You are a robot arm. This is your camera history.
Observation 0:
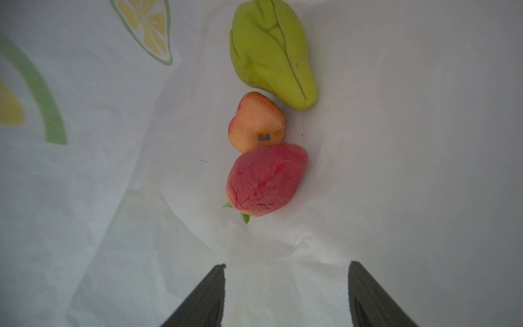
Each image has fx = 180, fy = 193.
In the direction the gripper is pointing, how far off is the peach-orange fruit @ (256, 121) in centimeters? Around 8.8 centimeters forward.
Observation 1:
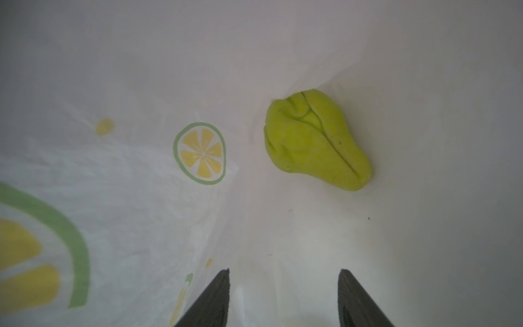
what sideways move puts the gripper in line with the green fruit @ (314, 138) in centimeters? About 3.2 centimeters right.
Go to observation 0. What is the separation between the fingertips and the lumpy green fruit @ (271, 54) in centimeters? About 13.9 centimeters straight-line.
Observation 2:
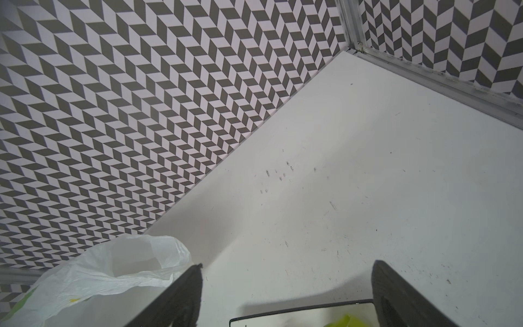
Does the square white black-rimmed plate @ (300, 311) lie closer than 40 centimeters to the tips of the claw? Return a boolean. True
